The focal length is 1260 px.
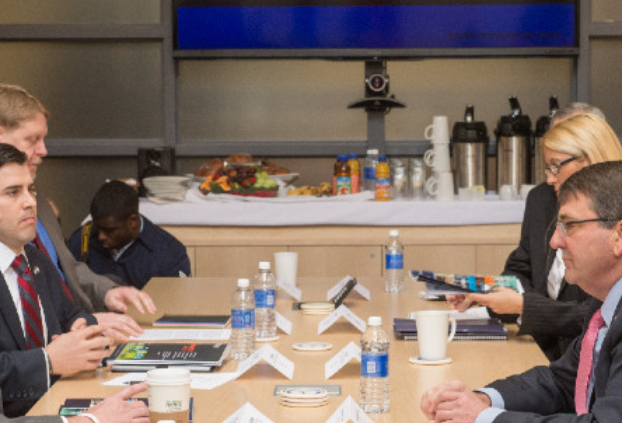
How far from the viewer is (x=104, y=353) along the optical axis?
3035 millimetres

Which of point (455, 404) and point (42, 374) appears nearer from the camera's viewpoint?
point (455, 404)

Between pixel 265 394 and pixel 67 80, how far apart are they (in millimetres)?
4376

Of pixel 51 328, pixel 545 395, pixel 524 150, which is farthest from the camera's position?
pixel 524 150

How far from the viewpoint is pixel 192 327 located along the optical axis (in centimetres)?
368

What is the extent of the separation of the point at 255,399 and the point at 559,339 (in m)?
1.46

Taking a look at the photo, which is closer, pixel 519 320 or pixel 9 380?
pixel 9 380

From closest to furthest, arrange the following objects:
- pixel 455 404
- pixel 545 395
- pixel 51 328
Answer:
1. pixel 455 404
2. pixel 545 395
3. pixel 51 328

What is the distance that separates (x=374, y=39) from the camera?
672cm

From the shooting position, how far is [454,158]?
654cm

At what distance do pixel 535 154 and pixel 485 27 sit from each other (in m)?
0.75

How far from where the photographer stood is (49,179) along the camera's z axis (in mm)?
6942

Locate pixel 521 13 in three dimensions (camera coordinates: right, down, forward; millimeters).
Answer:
(1109, -1042, 6662)

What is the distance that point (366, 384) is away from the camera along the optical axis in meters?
2.68

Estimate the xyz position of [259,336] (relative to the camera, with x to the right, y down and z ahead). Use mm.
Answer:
(-144, 353, 3545)

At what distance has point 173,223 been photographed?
6.19 meters

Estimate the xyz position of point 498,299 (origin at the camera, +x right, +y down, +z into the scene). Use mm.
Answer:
(547, 256, 3678)

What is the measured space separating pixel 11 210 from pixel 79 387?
2.00 ft

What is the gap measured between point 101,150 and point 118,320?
3.45 metres

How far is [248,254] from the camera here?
6203 millimetres

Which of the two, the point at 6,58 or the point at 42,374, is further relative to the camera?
the point at 6,58

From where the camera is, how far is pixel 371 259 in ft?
20.2

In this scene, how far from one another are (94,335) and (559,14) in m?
4.20
